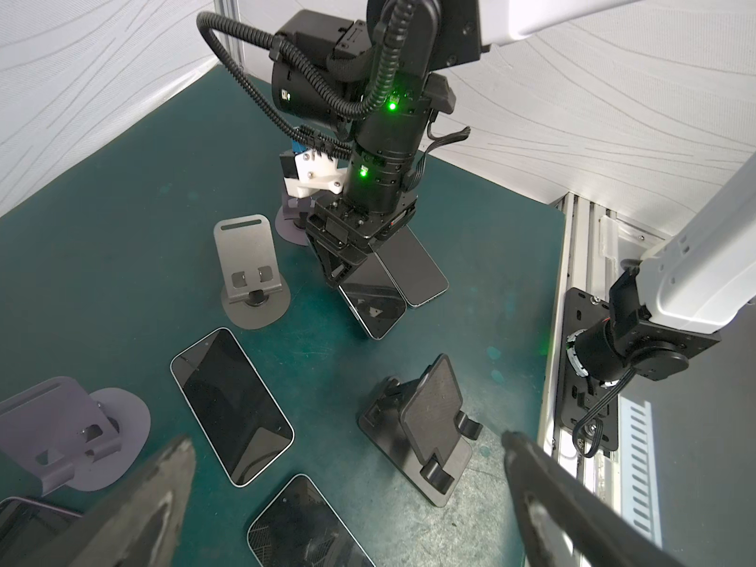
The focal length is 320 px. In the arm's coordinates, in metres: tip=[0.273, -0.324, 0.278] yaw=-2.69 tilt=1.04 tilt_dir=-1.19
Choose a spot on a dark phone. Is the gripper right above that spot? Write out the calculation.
Dark phone: pixel (373, 306)
Where the gripper would land: (314, 480)
Error right in the image ~ 0.066 m
Error up in the image ~ 0.182 m
Image right, in the arm's axes = (cos(yaw), sin(yaw)) = (cos(-2.69), sin(-2.69)) = (-0.900, -0.436)
Image up, in the arm's axes = (-sin(yaw), cos(yaw)) = (0.436, -0.900)
Move = error right * image right + error up * image up = 0.066 * (-0.900, -0.436) + 0.182 * (0.436, -0.900) = (0.020, -0.193) m
Goal = tip + move = (0.273, -0.324) + (0.020, -0.193) = (0.293, -0.517) m
Length of the move = sqrt(0.020**2 + (-0.193)**2) = 0.194 m
Lined up (within 0.02 m)? 0.194 >= 0.02, so no
